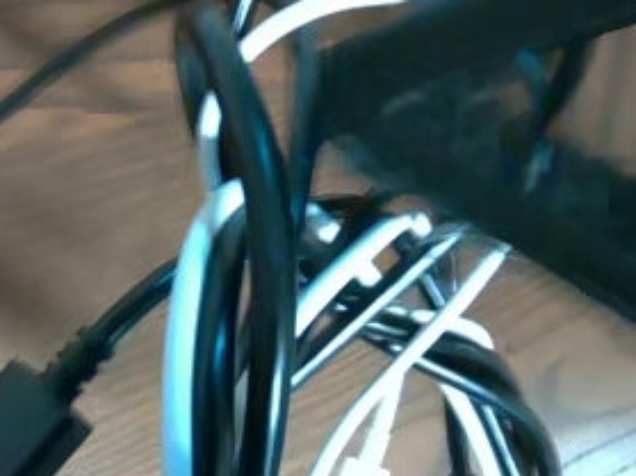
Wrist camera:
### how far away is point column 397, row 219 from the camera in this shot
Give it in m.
0.119

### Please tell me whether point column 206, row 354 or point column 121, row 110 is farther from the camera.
point column 121, row 110

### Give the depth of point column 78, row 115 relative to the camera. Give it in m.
0.280

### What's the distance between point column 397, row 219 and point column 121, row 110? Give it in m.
0.200

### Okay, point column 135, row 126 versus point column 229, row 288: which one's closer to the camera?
point column 229, row 288

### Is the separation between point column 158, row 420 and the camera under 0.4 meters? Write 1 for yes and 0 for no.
1

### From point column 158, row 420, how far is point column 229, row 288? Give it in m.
0.208

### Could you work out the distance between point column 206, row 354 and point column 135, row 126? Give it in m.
0.225

